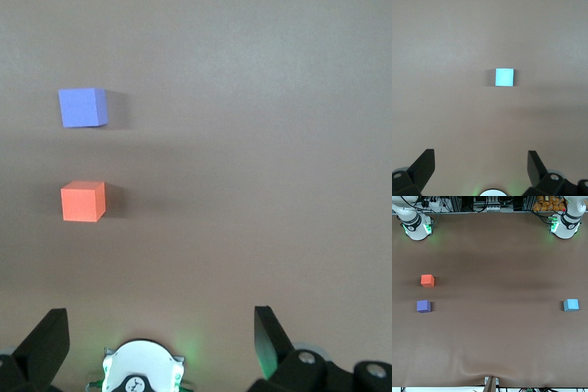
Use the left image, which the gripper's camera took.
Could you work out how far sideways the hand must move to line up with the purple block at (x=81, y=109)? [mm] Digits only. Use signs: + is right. -151
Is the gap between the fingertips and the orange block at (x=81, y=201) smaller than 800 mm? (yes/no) yes
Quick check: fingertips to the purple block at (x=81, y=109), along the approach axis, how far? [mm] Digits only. 376
